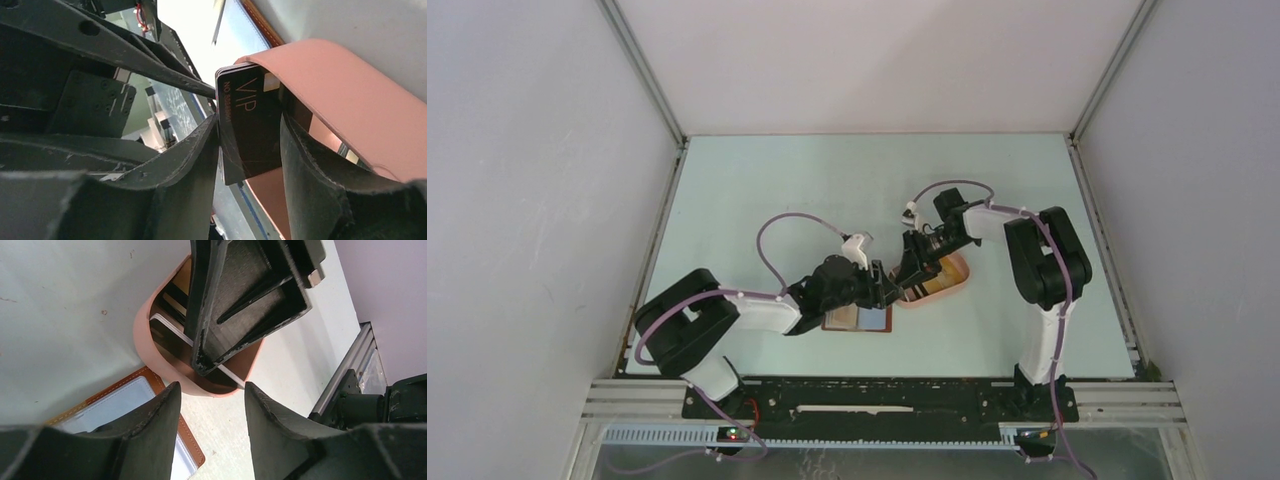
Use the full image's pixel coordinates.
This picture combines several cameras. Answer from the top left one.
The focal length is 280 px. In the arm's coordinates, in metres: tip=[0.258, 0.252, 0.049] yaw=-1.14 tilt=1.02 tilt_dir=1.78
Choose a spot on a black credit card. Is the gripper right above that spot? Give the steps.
Black credit card: pixel (251, 101)
Where the gripper would land: (307, 93)
Gap right in the image ≈ 0.005 m, after correcting for the viewing angle (in raw pixels, the point is left of the landing spot)
Gap up in the image ≈ 0.019 m, after correcting for the viewing angle (in raw pixels, the point is below the landing spot)
Image right, in the arm's axes = (cos(yaw), sin(yaw)) = (cos(-1.14), sin(-1.14)) = (0.418, -0.909)
Image up, in the arm's axes = (-sin(yaw), cos(yaw)) = (0.909, 0.418)
Move = gap right × image right + gap up × image up = 0.005 × (0.418, -0.909) + 0.019 × (0.909, 0.418) = (0.019, 0.003) m
New position = tip + move = (0.258, 0.252) + (0.019, 0.003) = (0.277, 0.255) m
Distance to move = √(0.019² + 0.003²) = 0.019 m
Lined up (within 0.02 m)? 0.019 < 0.02, so yes
